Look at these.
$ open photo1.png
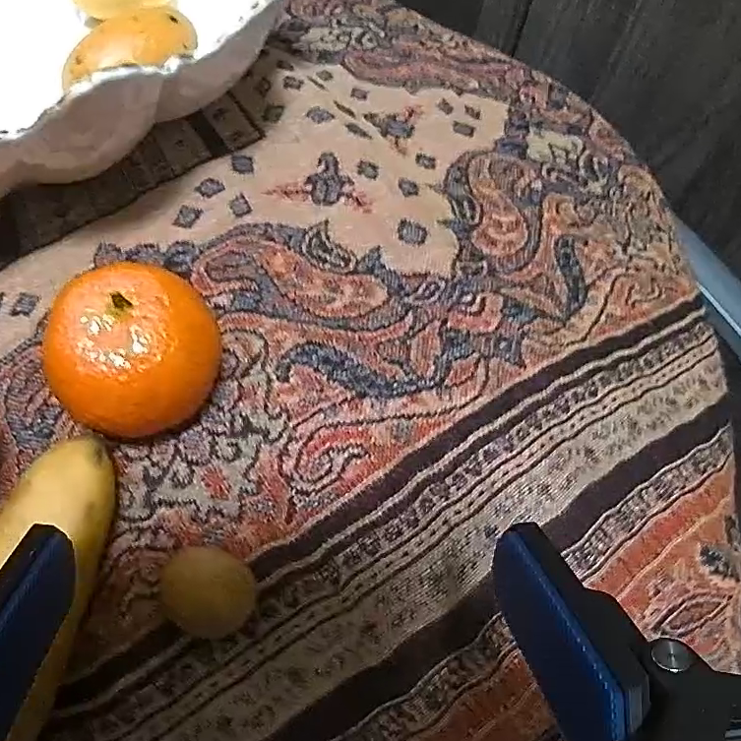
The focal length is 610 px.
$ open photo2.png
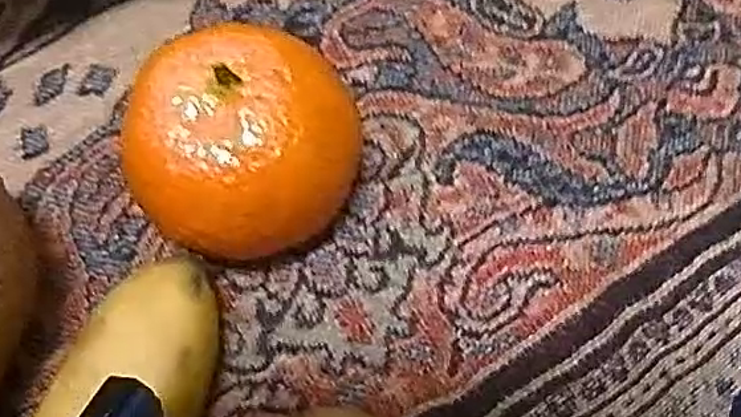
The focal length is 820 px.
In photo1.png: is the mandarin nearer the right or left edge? Left
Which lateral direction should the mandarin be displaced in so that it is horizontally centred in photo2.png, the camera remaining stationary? Right
